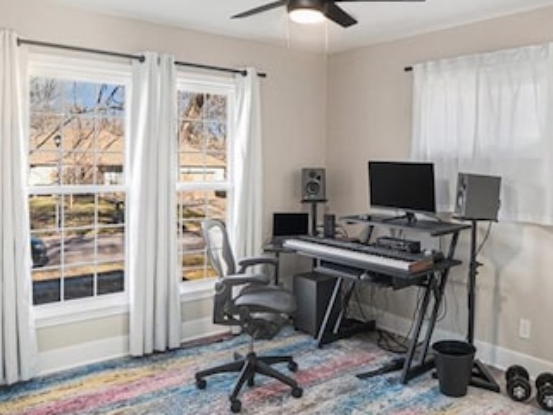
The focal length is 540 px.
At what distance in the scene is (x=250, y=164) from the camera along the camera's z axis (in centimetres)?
444

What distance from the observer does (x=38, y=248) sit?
389 cm

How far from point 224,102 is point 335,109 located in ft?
3.35

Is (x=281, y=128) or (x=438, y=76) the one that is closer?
(x=438, y=76)

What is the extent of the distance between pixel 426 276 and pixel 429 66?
1584 millimetres

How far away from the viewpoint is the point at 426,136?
12.8ft

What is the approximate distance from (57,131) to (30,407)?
176 centimetres

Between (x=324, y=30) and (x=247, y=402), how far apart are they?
8.99 ft

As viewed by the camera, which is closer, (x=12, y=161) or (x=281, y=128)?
(x=12, y=161)

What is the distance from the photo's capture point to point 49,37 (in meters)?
3.64

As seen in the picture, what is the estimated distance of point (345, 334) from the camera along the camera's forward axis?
4.27 metres

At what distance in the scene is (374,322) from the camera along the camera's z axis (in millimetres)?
4460

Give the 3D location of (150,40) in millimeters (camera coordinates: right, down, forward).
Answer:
(-893, -1221, 4033)

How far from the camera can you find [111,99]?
403 centimetres

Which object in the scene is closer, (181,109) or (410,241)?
(410,241)

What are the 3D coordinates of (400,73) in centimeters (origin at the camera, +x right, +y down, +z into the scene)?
(101, -109, 422)

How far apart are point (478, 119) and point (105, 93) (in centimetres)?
264

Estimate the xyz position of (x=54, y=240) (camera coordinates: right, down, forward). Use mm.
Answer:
(-1497, 220, 3931)

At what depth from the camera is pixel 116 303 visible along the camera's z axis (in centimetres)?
404

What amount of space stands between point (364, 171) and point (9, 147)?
2606 millimetres

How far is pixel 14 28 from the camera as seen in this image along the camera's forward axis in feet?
11.6
